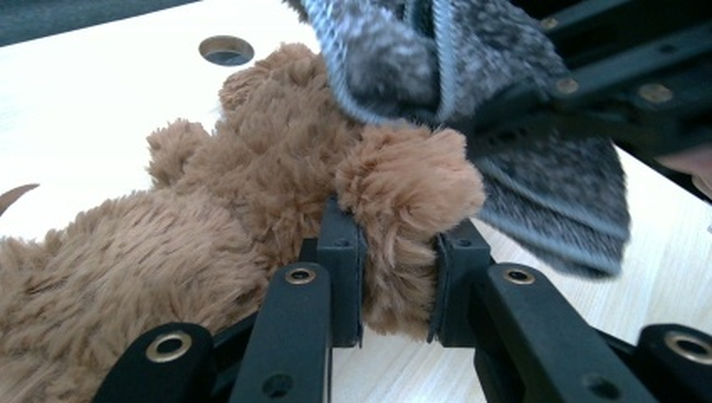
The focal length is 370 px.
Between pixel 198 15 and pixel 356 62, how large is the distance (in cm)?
32.1

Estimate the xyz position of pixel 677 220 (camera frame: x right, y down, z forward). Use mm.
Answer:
(304, 18, 342)

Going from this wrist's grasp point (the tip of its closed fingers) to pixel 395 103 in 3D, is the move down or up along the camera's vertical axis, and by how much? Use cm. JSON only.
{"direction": "up", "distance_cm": 4.1}

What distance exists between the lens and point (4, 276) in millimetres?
109

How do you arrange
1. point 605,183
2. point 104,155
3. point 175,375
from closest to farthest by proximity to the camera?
point 175,375 → point 605,183 → point 104,155

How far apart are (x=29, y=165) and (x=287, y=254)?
221 millimetres

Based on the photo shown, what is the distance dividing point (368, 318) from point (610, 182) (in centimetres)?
10.8

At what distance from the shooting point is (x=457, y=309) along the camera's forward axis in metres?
0.083

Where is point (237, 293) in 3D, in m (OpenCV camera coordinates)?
(-0.034, 0.026, 0.105)

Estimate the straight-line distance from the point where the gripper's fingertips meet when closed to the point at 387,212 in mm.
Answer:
25

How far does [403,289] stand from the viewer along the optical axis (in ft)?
0.288

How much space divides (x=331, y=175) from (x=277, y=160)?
0.098ft

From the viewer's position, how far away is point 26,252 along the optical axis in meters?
0.116

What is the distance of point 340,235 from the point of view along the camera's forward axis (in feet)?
0.278

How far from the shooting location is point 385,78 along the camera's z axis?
12.1cm

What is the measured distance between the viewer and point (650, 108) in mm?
87

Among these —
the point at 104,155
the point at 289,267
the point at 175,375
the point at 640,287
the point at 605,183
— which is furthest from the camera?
the point at 640,287

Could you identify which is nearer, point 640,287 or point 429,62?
point 429,62

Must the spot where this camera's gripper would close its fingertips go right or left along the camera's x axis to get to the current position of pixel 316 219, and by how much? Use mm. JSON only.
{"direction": "left", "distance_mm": 22}

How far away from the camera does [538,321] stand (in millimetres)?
59

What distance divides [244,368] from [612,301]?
1.003ft

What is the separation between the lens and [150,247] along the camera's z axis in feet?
0.406

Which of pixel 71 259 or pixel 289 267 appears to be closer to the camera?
pixel 289 267

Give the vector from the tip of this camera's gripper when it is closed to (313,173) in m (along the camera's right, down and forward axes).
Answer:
(-0.024, -0.017, 0.006)

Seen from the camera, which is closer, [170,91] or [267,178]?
[267,178]

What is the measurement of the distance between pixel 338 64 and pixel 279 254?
2.59 inches

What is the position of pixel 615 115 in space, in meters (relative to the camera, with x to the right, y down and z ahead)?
(0.068, -0.023, 0.095)
